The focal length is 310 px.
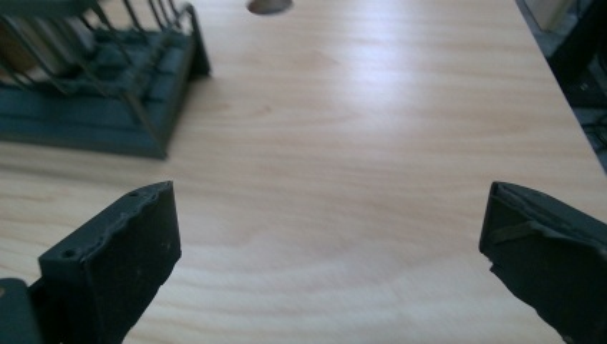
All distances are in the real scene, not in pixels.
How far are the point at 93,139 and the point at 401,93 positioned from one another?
0.721ft

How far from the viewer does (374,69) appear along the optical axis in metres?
0.257

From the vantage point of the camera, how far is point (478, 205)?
7.01 inches

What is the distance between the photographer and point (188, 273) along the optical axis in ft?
0.532

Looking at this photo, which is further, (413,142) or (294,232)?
(413,142)

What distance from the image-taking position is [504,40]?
0.898 feet

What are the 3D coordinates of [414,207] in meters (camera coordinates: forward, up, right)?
(0.179, -0.020, 0.064)

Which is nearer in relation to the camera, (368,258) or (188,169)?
(368,258)

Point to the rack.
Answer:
(108, 92)

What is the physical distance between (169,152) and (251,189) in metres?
0.068

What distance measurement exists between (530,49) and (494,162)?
0.463 feet

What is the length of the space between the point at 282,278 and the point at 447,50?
236 millimetres

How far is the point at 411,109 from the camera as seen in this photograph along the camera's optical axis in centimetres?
22.7

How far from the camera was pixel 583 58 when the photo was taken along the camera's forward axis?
3.752 feet

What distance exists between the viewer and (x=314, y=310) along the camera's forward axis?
0.149 metres

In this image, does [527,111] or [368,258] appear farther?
[527,111]

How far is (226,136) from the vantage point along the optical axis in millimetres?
219

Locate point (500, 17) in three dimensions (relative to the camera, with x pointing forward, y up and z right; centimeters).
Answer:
(29.6, 14.8, 19.0)
